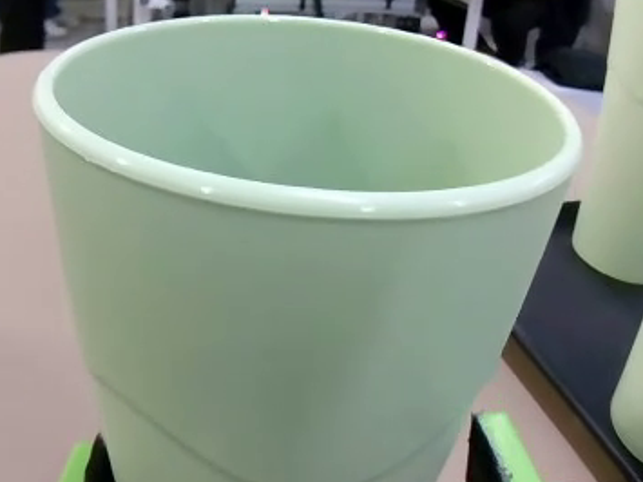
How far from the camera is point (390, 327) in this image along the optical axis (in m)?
0.07

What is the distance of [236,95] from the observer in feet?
0.40

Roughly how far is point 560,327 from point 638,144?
0.338 ft

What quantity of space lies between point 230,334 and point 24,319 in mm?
239

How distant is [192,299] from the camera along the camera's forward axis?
74 mm

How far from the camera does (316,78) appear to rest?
124 mm

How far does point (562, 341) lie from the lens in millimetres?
303

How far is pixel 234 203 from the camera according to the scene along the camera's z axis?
0.215ft

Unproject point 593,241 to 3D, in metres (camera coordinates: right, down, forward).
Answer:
(0.156, 0.002, 0.358)

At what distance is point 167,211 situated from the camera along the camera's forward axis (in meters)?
0.07

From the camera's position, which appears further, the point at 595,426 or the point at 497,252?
the point at 595,426

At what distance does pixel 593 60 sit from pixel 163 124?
2.37m

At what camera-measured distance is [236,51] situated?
0.12 m

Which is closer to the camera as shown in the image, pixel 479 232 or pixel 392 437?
pixel 479 232

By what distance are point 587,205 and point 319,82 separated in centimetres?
28.5

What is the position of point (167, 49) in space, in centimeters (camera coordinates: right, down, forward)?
(-2.7, -3.4, 11.2)
